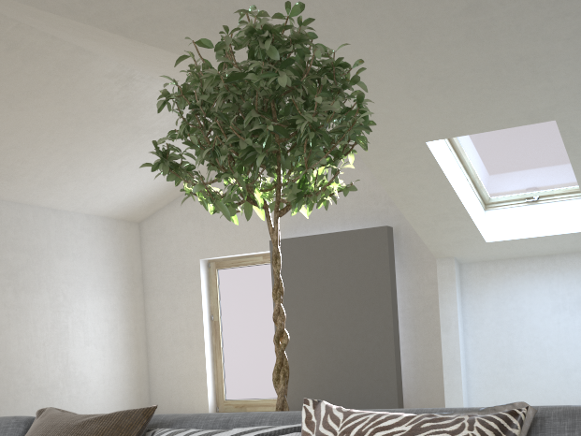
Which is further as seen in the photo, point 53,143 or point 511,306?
point 53,143

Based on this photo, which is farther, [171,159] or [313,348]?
[313,348]

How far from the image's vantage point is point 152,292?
11801 millimetres

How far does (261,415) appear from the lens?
236 centimetres

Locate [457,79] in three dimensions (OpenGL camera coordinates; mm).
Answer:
(1217, 996, -6182)

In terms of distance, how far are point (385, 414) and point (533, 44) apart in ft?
14.6

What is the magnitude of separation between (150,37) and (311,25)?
1.19 meters

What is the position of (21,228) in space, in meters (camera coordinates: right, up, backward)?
(-3.17, -0.14, -10.04)

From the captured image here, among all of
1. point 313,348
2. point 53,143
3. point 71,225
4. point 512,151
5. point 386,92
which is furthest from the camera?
point 71,225

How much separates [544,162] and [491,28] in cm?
232

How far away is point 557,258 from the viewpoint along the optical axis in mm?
8360

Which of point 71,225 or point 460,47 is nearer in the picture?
point 460,47

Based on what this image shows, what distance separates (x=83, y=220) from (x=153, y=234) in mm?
1168

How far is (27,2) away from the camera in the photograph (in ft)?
20.0

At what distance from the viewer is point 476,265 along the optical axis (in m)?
8.75

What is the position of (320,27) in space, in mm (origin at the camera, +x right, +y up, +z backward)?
(209, 1280, -5906)

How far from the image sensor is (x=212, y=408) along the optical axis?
442 inches

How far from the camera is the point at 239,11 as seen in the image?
272 cm

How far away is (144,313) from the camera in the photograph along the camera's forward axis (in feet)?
38.7

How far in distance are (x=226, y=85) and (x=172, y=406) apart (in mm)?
9394

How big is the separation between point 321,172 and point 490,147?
4888mm

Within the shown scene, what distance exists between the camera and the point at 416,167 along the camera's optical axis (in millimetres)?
7280

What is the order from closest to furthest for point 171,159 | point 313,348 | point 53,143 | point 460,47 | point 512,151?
point 171,159
point 460,47
point 512,151
point 53,143
point 313,348
